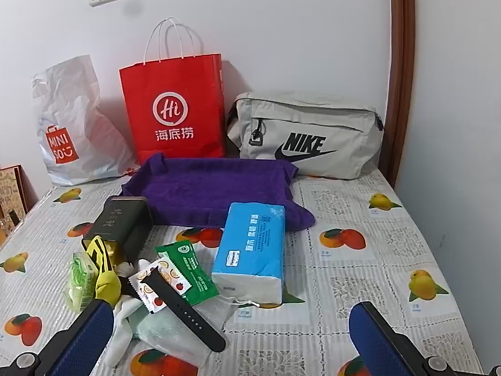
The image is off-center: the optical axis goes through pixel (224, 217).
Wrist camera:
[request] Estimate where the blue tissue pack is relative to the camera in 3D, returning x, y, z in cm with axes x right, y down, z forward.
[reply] (2.3, 4.6, 35.2)
